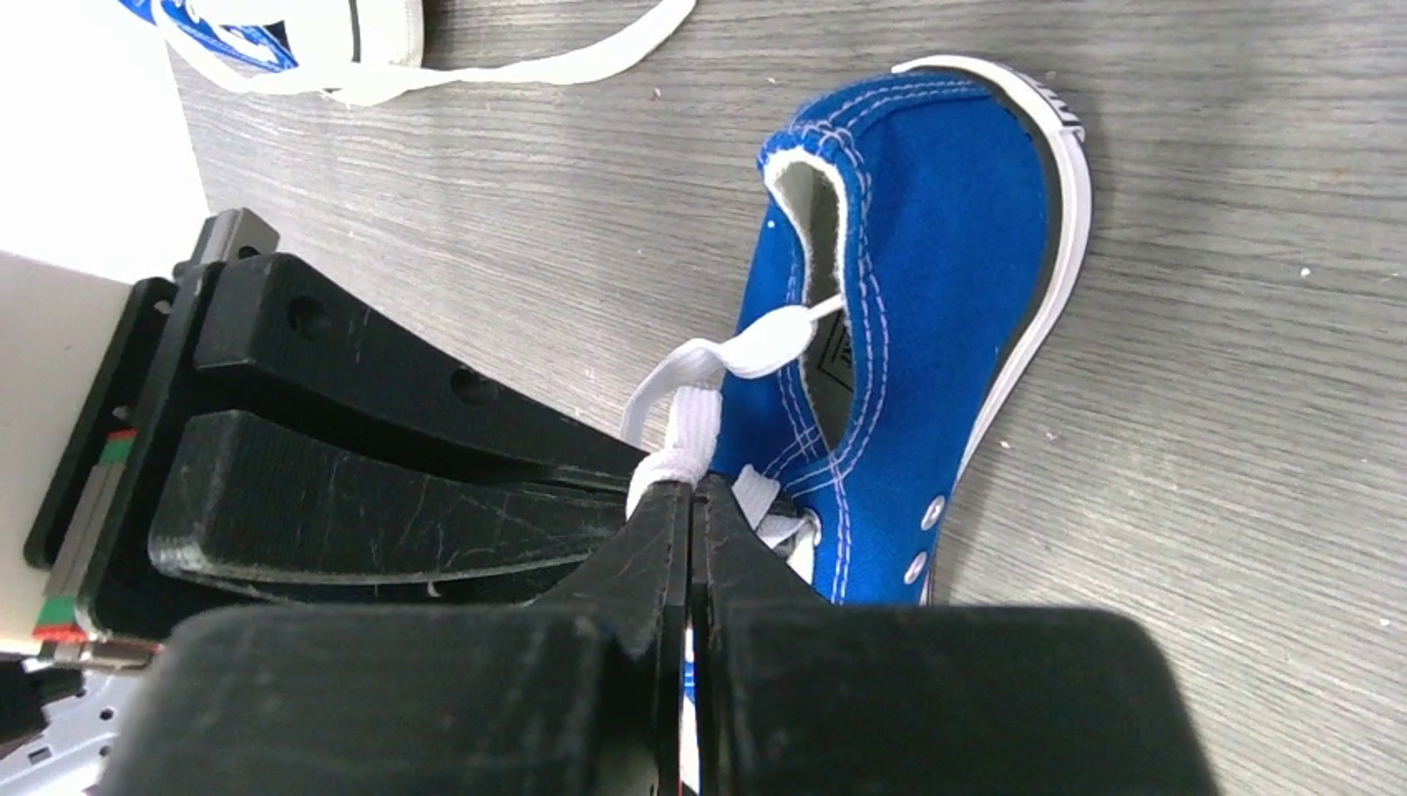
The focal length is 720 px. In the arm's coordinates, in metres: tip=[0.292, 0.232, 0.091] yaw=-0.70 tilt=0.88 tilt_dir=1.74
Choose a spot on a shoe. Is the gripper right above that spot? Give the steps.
Shoe: at (925, 173)
Going straight down, the gripper lands at: (755, 451)
Gap right in the picture ≈ 0.032 m
Gap up in the picture ≈ 0.062 m
Picture right, in the arm's axes = (cos(yaw), sin(yaw)) = (cos(-0.70), sin(-0.70)) = (0.765, -0.644)
Picture up, in the arm's axes = (-sin(yaw), cos(yaw)) = (0.644, 0.765)
Move = gap right × picture right + gap up × picture up = 0.032 × (0.765, -0.644) + 0.062 × (0.644, 0.765) = (0.064, 0.027) m
New position = tip + move = (0.292, 0.232) + (0.064, 0.027) = (0.356, 0.259) m
Distance to move = √(0.064² + 0.027²) = 0.069 m
Lined up (within 0.02 m)? 0.069 ≥ 0.02, so no
